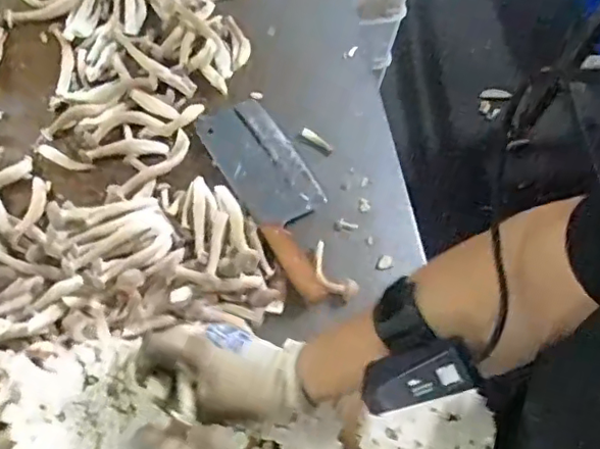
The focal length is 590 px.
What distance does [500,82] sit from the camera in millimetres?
1712

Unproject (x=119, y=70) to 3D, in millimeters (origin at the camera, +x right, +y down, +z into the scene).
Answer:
(-250, -214, 819)

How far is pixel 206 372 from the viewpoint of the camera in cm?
44.6

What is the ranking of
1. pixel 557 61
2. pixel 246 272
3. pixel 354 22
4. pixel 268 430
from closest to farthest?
pixel 268 430
pixel 246 272
pixel 354 22
pixel 557 61

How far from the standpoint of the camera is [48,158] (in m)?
0.787

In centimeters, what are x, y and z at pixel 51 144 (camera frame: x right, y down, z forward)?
(-33.5, -10.8, 79.4)

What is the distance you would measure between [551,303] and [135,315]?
48.2cm

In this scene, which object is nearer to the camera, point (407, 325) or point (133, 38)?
point (407, 325)

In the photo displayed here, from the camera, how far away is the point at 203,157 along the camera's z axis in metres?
0.790

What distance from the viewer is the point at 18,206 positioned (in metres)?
0.746

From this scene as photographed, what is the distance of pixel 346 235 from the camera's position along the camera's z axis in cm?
77.3

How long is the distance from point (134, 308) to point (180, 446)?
0.949 ft

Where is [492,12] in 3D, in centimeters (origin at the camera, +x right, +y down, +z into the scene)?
(52.2, -57.4, 159.7)

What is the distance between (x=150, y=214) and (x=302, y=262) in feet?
0.646

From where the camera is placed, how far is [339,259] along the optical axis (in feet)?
2.470

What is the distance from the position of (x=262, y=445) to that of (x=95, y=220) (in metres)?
0.356

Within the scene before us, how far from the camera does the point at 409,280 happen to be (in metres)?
0.424

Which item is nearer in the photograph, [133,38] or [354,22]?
[133,38]

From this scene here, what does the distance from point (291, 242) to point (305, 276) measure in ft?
0.151

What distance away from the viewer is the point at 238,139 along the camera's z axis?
80.2 cm

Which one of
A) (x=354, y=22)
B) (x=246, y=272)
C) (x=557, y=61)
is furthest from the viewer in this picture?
(x=557, y=61)

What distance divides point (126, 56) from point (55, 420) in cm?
52.4

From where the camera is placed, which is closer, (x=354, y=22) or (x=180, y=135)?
(x=180, y=135)
